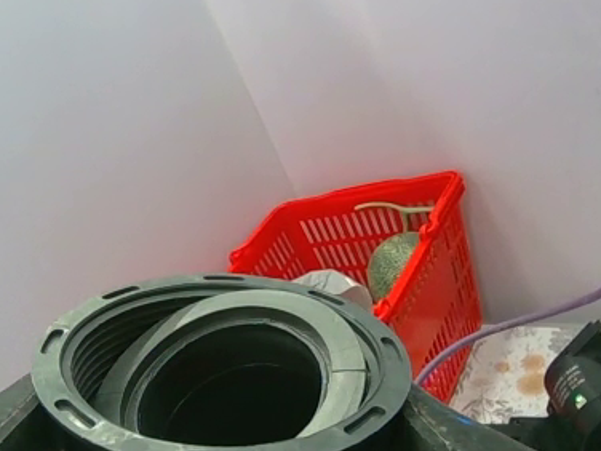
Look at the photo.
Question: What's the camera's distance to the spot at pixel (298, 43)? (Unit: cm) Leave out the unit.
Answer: 91.1

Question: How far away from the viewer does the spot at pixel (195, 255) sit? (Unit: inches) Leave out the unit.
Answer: 36.0

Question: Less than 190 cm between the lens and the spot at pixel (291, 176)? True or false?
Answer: true

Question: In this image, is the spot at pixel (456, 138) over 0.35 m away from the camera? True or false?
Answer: true

